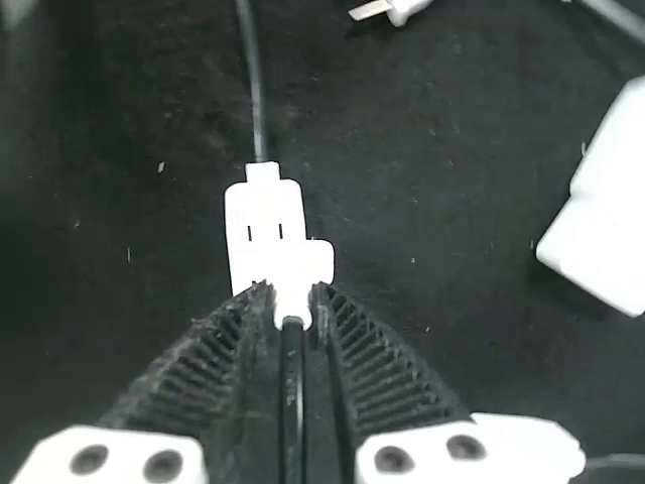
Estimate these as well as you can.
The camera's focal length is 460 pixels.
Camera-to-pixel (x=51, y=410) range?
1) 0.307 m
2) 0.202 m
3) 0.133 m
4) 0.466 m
2
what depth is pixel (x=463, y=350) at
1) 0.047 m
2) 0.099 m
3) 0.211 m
3
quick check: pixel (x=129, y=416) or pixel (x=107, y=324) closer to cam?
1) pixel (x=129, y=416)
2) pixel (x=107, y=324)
1
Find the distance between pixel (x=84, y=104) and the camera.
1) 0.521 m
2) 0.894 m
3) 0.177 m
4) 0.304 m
3
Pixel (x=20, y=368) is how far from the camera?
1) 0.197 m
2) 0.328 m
1
